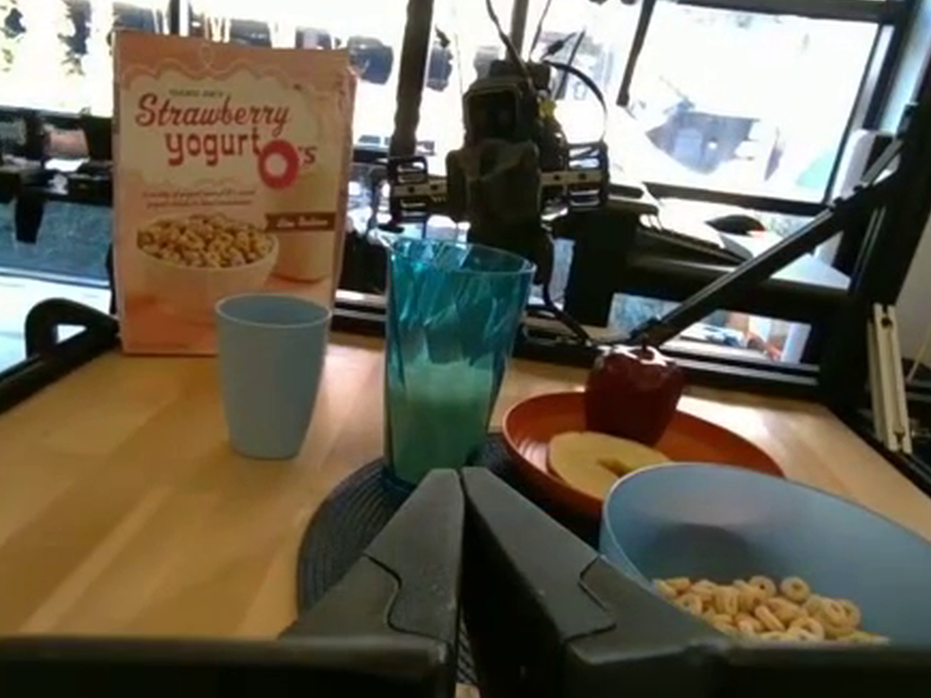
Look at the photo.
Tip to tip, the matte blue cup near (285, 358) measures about 0.117 m.
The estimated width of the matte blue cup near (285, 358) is 0.067 m.
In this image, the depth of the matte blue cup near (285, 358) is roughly 0.463 m.
